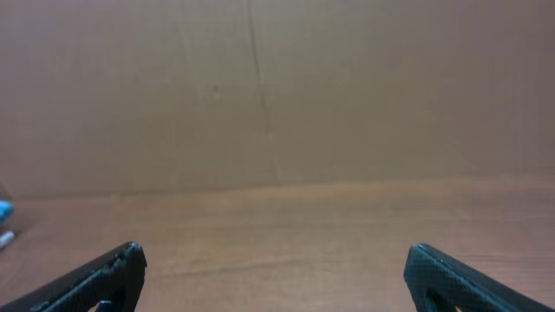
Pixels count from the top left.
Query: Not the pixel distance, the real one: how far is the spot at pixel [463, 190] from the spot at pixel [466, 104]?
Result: 0.171 m
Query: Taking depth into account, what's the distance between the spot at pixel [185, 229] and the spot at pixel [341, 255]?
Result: 0.311 m
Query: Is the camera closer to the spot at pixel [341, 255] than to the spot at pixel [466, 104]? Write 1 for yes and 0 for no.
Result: 1
